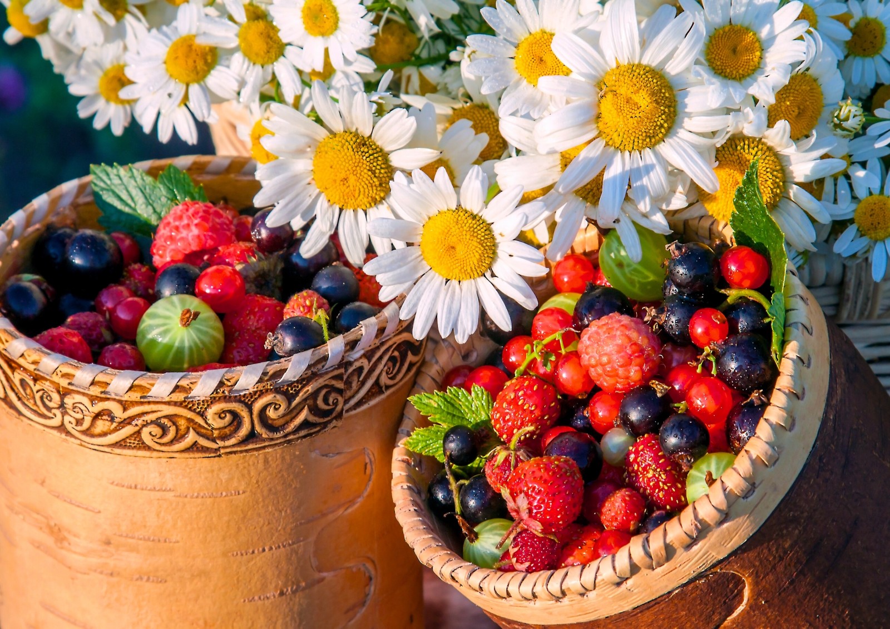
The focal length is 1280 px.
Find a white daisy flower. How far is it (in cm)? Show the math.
Pixel: (336, 168)
Opposite edges: (293, 225), (394, 109)
Size in pixels = √((394 - 293)² + (225 - 109)²) = 154 px
Real size ≈ 3.9 cm
Distance = focal length · real size / size in pixels = 1280 · 3.9 / 154 = 32.4 cm
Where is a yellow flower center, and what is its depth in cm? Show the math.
Pixel: (634, 107)
Opposite edges: (631, 149), (639, 63)
Size in pixels = √((639 - 631)² + (149 - 63)²) = 86 px
Real size ≈ 2.0 cm
Distance = focal length · real size / size in pixels = 1280 · 2.0 / 86 = 29.8 cm
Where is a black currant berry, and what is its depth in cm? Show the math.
Pixel: (578, 452)
Opposite edges: (553, 437), (602, 466)
Size in pixels = √((602 - 553)² + (466 - 437)²) = 57 px
Real size ≈ 1.4 cm
Distance = focal length · real size / size in pixels = 1280 · 1.4 / 57 = 31.4 cm
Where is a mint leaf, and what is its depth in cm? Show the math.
Pixel: (766, 244)
Opposite edges: (745, 173), (781, 360)
Size in pixels = √((781 - 745)² + (360 - 173)²) = 190 px
Real size ≈ 4.5 cm
Distance = focal length · real size / size in pixels = 1280 · 4.5 / 190 = 30.3 cm
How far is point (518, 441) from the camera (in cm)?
31.7
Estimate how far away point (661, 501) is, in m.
0.297
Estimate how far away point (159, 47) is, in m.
0.356
